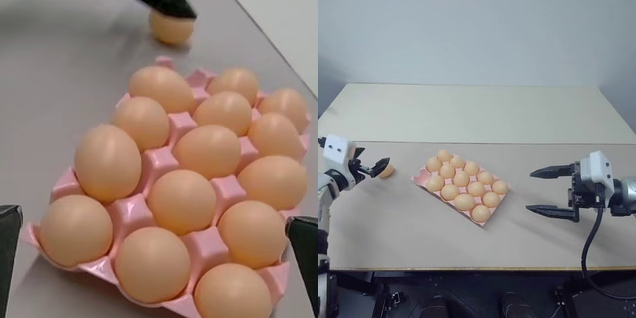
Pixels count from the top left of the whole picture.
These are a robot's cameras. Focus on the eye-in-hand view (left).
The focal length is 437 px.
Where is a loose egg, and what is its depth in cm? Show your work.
Pixel: (171, 26)
Edges: (149, 24), (190, 34)
Span in pixels = √((190 - 149)² + (34 - 24)²) = 42 px
Real span ≈ 4.3 cm
Distance from the camera = focal length × real span / span in pixels = 437 × 4.3 / 42 = 44.7 cm
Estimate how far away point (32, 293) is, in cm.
23.4
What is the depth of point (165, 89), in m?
0.317
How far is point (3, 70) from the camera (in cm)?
37.2
